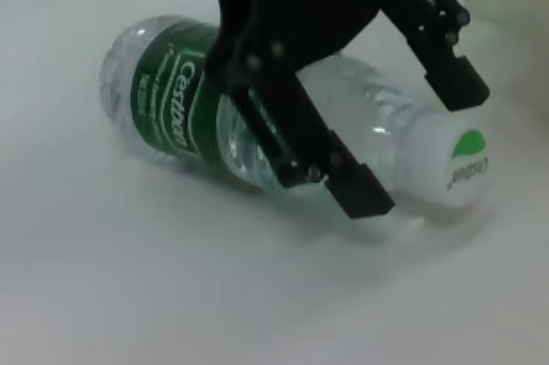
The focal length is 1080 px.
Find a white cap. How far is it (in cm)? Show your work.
Position in the image: (442, 161)
Endpoints: (435, 205), (453, 115)
Size in the image = sqrt((453 - 435)^2 + (205 - 115)^2) = 92 px
True size: about 3.1 cm
Depth = focal length * true size / size in the image = 1080 * 3.1 / 92 = 36.4 cm
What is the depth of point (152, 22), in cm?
47.8
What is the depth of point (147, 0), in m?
0.670
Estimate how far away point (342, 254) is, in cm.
39.9
